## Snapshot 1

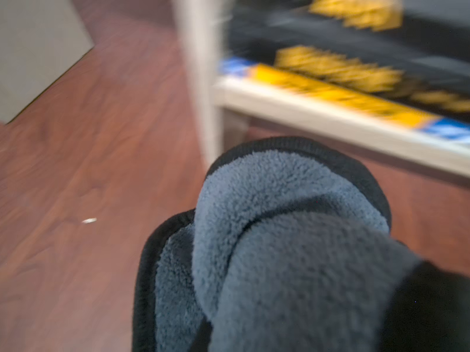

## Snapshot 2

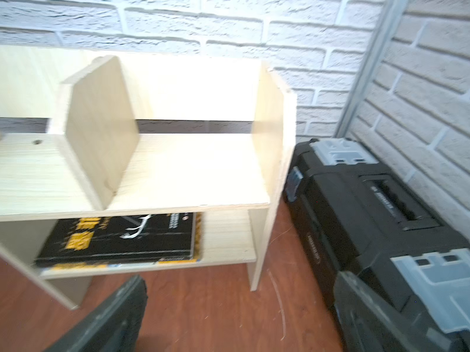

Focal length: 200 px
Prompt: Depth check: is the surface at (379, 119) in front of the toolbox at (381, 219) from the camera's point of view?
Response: No.

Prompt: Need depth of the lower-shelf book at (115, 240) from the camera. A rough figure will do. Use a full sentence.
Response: From the viewpoint of this photo, the lower-shelf book at (115, 240) is 12 inches away.

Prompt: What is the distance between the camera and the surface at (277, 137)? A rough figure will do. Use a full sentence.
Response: Measured from the camera, the surface at (277, 137) is 8 inches away.

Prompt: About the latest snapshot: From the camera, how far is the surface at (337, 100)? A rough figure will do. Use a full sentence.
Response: The depth of the surface at (337, 100) is 22 inches.

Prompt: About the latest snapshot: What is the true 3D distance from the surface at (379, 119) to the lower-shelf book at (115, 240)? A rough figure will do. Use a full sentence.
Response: In the real scene, the surface at (379, 119) and the lower-shelf book at (115, 240) are separated by 24 inches, point to point.

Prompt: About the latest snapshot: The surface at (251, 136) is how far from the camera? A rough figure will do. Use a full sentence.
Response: Seen from the camera, the surface at (251, 136) lies at a depth of 13 inches.

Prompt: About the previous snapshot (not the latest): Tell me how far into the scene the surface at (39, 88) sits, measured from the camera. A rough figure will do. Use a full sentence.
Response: From where the picture was taken, the surface at (39, 88) is about 10 inches away.

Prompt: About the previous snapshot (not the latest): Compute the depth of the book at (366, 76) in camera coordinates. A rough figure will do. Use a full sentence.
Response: The estimated depth of the book at (366, 76) from the camera is 3 inches.

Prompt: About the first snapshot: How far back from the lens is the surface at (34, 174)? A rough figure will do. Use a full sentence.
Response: Along the camera's viewing axis, the surface at (34, 174) is 8 inches out.

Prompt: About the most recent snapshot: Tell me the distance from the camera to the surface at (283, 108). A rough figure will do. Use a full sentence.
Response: The depth of the surface at (283, 108) is 8 inches.

